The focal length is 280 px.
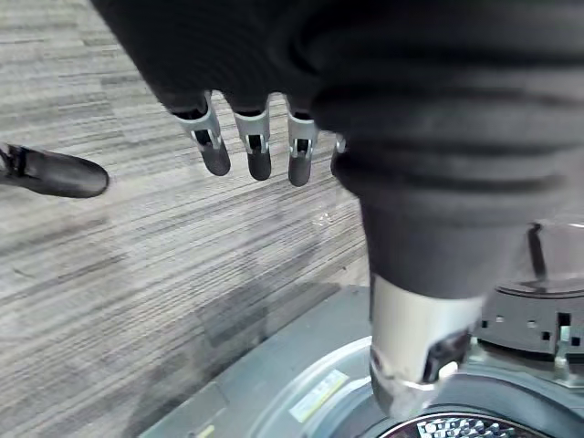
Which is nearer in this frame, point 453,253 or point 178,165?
point 453,253

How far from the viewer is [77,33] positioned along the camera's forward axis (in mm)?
458

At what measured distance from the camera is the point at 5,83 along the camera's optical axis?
1.347ft

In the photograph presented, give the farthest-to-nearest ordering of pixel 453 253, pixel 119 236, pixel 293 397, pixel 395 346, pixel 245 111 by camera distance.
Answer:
pixel 119 236
pixel 293 397
pixel 245 111
pixel 395 346
pixel 453 253

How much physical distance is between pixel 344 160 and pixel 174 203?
1.684ft

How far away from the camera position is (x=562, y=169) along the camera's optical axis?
50 mm

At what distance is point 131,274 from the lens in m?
0.479

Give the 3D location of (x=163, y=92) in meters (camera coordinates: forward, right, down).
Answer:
(0.085, -0.041, -0.042)

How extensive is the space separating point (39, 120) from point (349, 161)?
1.897 feet

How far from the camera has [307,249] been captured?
26.05 inches

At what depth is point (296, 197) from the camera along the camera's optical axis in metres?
0.655

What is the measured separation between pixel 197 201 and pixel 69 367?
33.5cm

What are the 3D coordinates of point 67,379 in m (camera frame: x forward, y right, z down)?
(0.434, -0.365, 0.238)

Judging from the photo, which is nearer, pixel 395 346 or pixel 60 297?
pixel 395 346

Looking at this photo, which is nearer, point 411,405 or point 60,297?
point 411,405

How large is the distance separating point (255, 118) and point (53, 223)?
46.6 centimetres

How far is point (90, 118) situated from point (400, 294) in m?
0.577

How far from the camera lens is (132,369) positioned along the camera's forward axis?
1.551 feet

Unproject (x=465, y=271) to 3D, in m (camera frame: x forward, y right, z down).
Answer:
(0.065, 0.040, 0.010)

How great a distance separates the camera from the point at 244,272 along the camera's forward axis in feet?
1.888

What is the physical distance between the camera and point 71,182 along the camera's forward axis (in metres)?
0.427

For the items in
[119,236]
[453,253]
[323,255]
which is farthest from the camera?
[323,255]

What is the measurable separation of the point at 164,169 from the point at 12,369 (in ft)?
1.251
